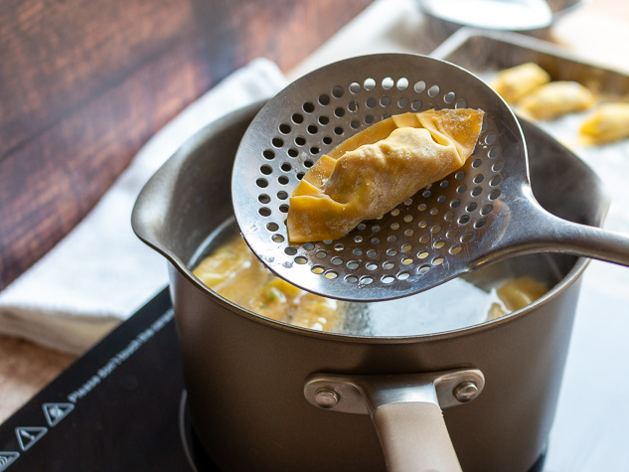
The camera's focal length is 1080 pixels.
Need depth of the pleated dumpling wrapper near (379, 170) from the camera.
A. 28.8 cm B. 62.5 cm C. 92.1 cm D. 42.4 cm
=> D.
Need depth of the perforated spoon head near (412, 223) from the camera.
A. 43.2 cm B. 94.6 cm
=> A.
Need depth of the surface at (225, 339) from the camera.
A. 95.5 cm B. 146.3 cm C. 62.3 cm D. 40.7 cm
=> D.
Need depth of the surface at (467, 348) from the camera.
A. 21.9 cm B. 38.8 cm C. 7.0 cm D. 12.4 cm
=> B.
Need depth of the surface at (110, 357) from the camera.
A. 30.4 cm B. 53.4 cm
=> B.
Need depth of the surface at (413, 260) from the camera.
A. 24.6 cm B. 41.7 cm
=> B.
